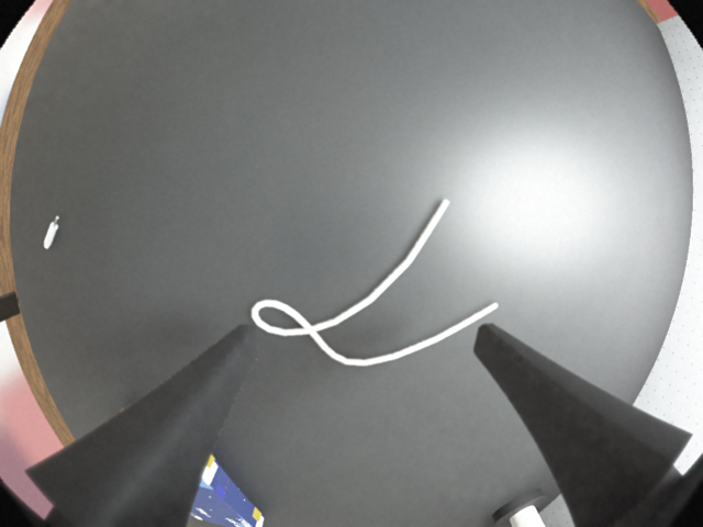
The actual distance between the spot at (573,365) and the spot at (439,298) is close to 157mm.
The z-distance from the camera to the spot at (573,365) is 146mm.
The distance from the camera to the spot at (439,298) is 130mm.
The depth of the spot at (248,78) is 104mm.
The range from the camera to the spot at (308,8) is 94mm.
